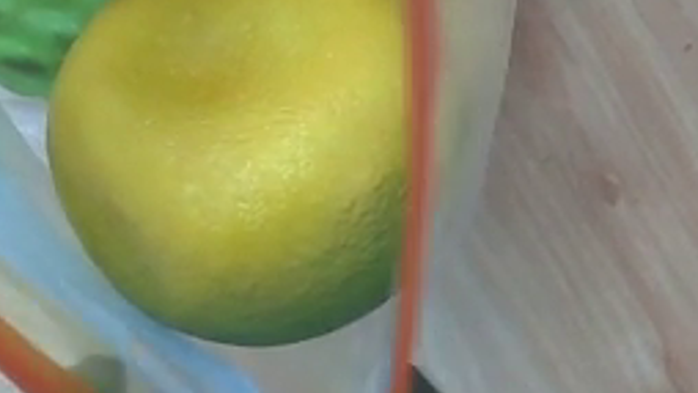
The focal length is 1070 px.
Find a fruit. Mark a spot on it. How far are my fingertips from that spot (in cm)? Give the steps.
Where the fingertips would meet: at (247, 389), depth: about 14.9 cm
Fruit: at (226, 125), depth: about 16.9 cm
Ahead = object depth - fingertip depth = 16.9 - 14.9 = 2.0 cm
Right of the fingertips: about -0.4 cm
Down from the fingertips: about -3.9 cm
Distance = sqrt(ahead^2 + right^2 + down^2) = sqrt(2.0^2 + (-0.4)^2 + (-3.9)^2) = 4.4 cm
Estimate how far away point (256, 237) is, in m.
0.17
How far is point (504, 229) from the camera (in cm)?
32.2
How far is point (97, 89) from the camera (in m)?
0.18
